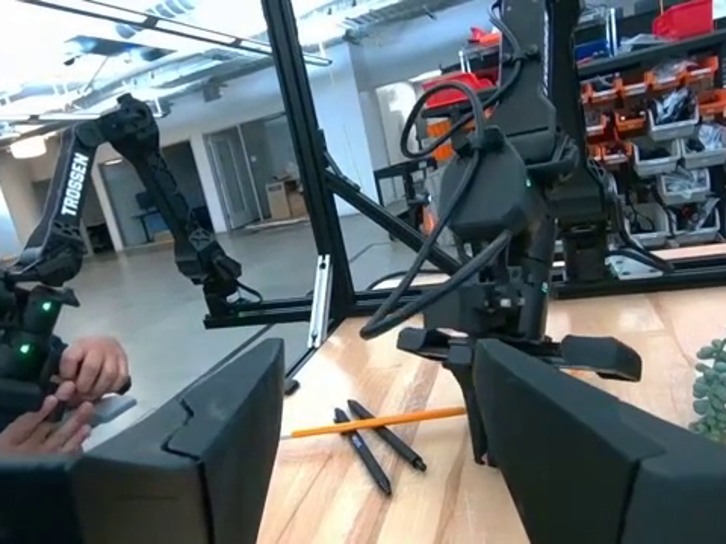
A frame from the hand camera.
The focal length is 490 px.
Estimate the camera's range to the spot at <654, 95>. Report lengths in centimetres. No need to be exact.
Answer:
190 cm
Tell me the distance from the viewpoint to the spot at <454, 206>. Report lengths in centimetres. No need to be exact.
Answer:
34 cm
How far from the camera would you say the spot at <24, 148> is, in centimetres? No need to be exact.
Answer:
461 cm
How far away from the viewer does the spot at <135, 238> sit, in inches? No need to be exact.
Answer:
190 in
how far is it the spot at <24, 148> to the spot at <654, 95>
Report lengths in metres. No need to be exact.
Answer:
5.26 m
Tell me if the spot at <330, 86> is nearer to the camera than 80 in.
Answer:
No
